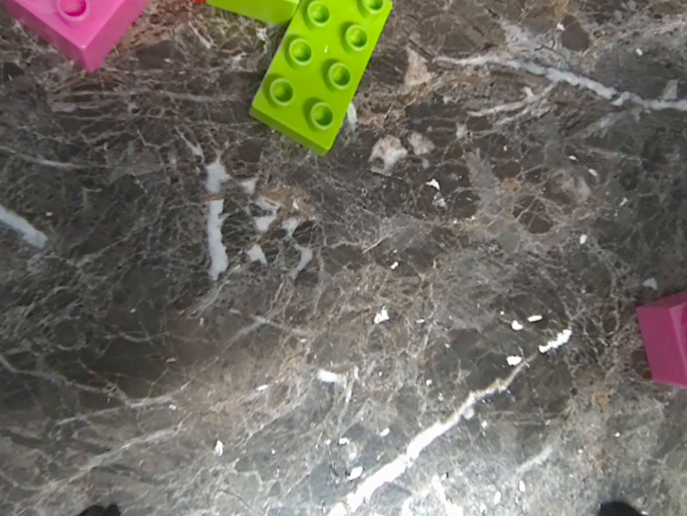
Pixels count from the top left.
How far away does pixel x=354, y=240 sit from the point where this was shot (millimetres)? 200 millimetres
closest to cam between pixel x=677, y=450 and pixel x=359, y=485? pixel x=359, y=485
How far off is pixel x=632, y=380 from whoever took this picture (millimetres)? 235 millimetres
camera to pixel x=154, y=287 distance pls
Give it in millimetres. 178 millimetres
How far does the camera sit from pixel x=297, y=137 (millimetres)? 192 millimetres
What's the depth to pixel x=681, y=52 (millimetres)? 259 millimetres
